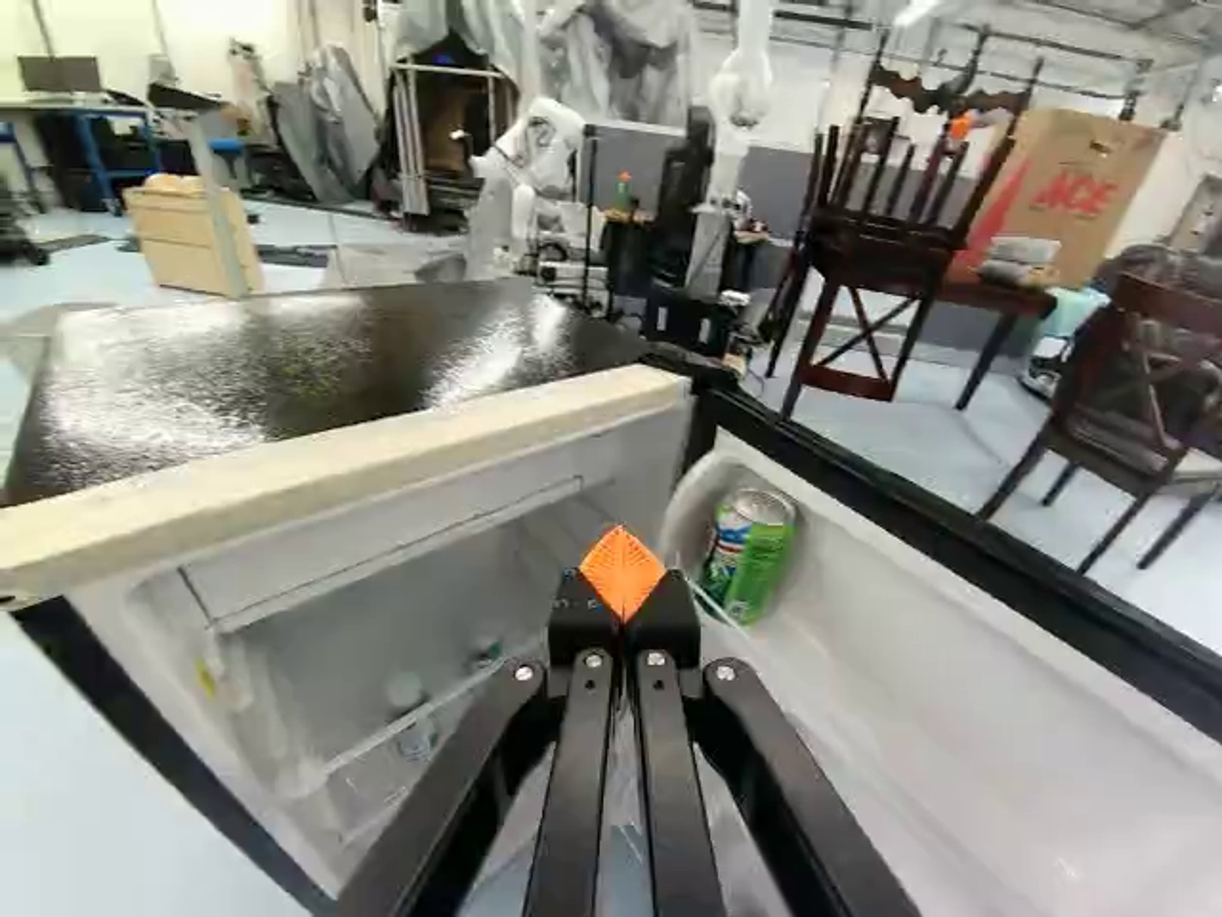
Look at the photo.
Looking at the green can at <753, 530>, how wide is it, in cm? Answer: 5.8 cm
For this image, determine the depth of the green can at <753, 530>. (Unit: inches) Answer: 14.0 in
